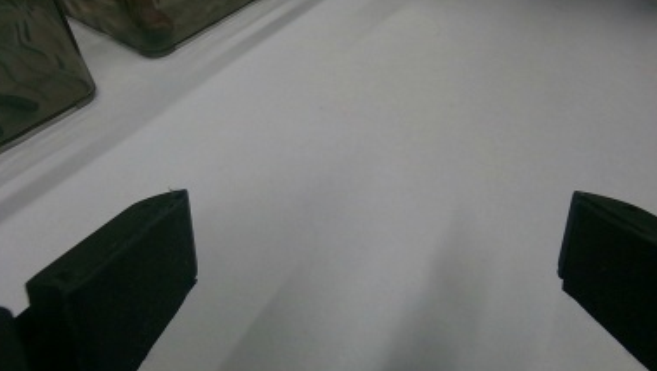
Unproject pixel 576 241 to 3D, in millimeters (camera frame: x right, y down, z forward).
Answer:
(53, 12, 78)

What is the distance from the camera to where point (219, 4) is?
22.0cm

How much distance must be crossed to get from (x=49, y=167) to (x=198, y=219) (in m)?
0.07

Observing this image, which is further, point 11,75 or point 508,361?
point 11,75

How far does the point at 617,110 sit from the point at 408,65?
0.12 meters

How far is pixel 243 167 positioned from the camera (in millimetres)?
164

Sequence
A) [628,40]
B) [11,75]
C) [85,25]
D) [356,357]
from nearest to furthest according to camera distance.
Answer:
[356,357]
[11,75]
[85,25]
[628,40]

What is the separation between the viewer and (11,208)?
14.4 cm

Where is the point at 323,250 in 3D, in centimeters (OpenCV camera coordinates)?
(-0.2, 2.4, 14.3)

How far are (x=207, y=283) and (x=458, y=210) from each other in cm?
10.4

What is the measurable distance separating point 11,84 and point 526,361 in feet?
0.71

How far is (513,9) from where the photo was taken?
0.28 meters

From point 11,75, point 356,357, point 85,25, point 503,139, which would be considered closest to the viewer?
point 356,357

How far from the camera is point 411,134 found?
0.607 feet

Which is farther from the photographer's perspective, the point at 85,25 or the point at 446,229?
the point at 85,25

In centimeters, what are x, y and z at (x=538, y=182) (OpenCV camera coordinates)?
(9.8, -0.1, 17.2)

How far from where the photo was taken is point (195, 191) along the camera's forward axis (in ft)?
0.51

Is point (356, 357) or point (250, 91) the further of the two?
point (250, 91)

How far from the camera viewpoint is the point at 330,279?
0.14 meters

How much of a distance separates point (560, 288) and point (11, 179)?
0.22 m

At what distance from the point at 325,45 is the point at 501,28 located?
5.15 inches

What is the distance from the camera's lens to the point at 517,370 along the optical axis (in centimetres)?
12.1

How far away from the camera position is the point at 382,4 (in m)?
0.26
